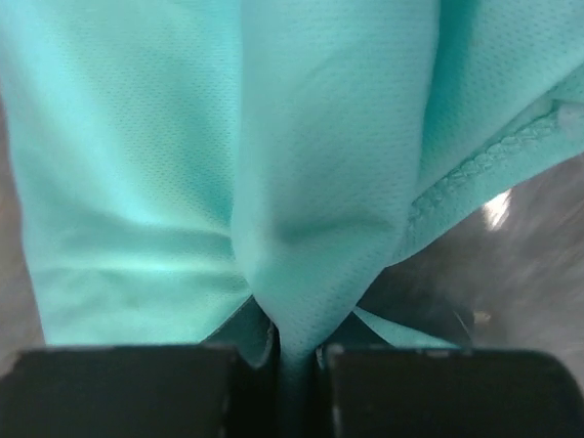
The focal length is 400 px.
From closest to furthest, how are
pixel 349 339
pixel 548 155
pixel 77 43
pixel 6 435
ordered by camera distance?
pixel 6 435 < pixel 349 339 < pixel 548 155 < pixel 77 43

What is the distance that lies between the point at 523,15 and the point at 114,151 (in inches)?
5.35

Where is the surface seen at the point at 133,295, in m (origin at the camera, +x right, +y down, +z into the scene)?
(-0.065, 0.031, 0.167)

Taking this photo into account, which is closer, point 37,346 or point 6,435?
point 6,435

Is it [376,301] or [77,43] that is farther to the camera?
[376,301]

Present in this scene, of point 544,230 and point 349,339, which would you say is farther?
point 544,230

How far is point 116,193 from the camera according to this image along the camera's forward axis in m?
0.154

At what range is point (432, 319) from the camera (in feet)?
0.523

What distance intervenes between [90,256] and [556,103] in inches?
6.93

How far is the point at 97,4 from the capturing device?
135mm

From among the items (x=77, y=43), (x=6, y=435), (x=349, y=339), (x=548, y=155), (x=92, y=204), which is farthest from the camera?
(x=92, y=204)

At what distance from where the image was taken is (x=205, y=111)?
0.140 m

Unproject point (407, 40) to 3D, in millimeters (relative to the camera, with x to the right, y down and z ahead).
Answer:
(27, -42, 92)

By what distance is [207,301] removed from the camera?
0.521ft

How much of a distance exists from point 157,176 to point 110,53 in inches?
1.76

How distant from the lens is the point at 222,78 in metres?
0.135

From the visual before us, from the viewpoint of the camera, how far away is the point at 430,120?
117mm

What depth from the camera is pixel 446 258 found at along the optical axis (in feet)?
0.488

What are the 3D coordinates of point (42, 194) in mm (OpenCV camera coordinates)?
(-103, -10, 166)

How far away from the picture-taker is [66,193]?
162mm

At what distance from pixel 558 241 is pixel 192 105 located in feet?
0.446

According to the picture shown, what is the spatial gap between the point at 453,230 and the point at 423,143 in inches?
1.61

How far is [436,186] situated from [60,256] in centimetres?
15.3
